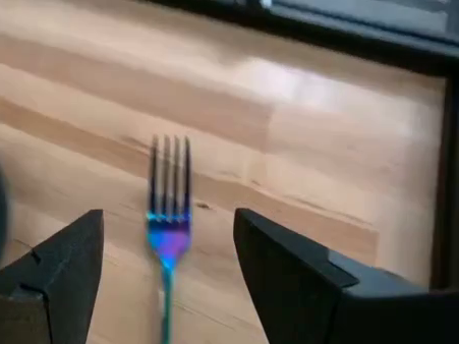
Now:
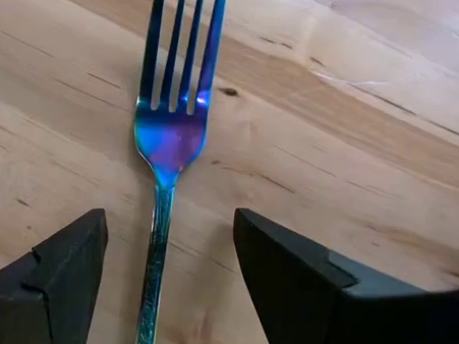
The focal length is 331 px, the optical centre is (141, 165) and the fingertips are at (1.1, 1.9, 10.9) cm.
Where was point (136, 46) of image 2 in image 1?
[144, 185]
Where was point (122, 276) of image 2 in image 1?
[146, 329]
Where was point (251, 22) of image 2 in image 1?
[212, 164]
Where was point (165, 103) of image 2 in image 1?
[164, 216]
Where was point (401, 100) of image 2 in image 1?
[315, 201]
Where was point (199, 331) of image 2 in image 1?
out of view
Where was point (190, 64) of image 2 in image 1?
[178, 192]
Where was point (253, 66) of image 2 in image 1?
[217, 189]
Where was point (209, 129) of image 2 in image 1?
[193, 230]
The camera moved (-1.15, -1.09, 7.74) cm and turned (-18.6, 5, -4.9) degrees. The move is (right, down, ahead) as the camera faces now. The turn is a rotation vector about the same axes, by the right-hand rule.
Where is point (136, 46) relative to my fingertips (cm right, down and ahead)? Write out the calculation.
Match in image 1: (144, 185)
Lens distortion: small
With the camera's turn undone = (144, 185) rotated by (18.6, -5, 4.9) degrees = (117, 74)
Shift in y = 74 − 46 = 28 px
Pixels from centre = 74 − 165 = -91 px
Depth = (focal length × move down − pixels from centre × move ahead) ÷ shift = (331 × (-1.09) − (-91) × 7.74) ÷ 28 = (-360.79 − (-704.34)) ÷ 28 = 343.55 ÷ 28 = 12.3 cm
Right of the camera = (x − centre x) × depth ÷ focal length = (136 − 141) × 12.3 ÷ 331 = -0.2 cm
Down from the camera = (y − centre y) × depth ÷ focal length = (46 − 165) × 12.3 ÷ 331 = -4.4 cm
From the fingertips = (right, down, depth) − fingertips = (-0.2, -4.4, 12.3) − (1.1, 1.9, 10.9) = (-1.3, -6.3, 1.4) cm
Between the fingers? no
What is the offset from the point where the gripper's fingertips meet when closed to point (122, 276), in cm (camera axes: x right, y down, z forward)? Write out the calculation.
Match in image 1: (146, 329)
Lens distortion: small
With the camera's turn undone = (146, 329) rotated by (18.6, -5, 4.9) degrees = (109, 209)
Shift in y = 209 − 276 = -67 px
Pixels from centre = 209 − 165 = 44 px
Depth = (focal length × move down − pixels from centre × move ahead) ÷ shift = (331 × (-1.09) − 44 × 7.74) ÷ (-67) = (-360.79 − 340.56) ÷ (-67) = -701.35 ÷ (-67) = 10.5 cm
Right of the camera = (x − centre x) × depth ÷ focal length = (122 − 141) × 10.5 ÷ 331 = -0.6 cm
Down from the camera = (y − centre y) × depth ÷ focal length = (276 − 165) × 10.5 ÷ 331 = 3.5 cm
From the fingertips = (right, down, depth) − fingertips = (-0.6, 3.5, 10.5) − (1.1, 1.9, 10.9) = (-1.7, 1.6, -0.4) cm
Between the fingers? maybe
